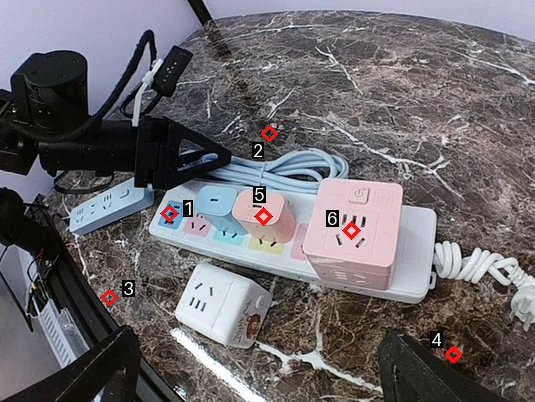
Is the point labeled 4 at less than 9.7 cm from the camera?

No

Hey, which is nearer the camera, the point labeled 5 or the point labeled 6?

Closer: the point labeled 6

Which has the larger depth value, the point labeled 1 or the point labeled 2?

The point labeled 2 sits farther back.

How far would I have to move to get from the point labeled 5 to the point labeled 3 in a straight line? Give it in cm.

They're about 25.9 cm apart.

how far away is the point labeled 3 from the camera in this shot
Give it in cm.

Its depth is about 33.0 cm.

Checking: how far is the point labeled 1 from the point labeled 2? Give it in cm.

My estimate is 16.9 cm.

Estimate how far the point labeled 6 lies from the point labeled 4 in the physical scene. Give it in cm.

14.5 cm or so.

